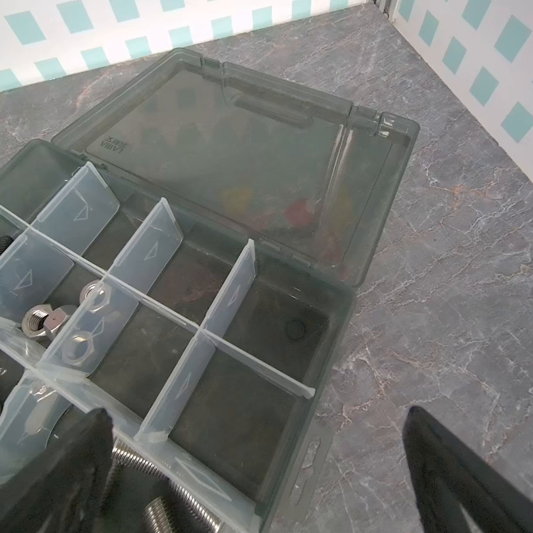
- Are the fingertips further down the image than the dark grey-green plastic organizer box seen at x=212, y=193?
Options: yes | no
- yes
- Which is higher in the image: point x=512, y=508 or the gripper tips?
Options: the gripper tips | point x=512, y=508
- the gripper tips
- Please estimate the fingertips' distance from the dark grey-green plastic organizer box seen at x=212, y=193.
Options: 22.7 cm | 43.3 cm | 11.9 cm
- 22.7 cm
